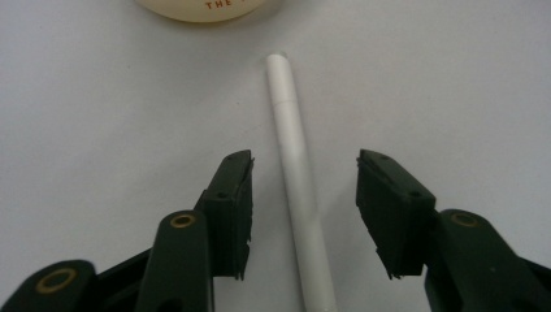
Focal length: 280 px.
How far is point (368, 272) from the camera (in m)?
0.128
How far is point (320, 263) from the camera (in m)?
0.119
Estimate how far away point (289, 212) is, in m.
0.132
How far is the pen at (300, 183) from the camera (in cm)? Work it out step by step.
True span ≈ 1.3 cm
Endpoints: (284, 186), (313, 181)
Apparent span = √((313 - 284)² + (186 - 181)²) = 29 px
Depth = focal length · true span / apparent span = 280 · 1.3 / 29 = 12.6 cm
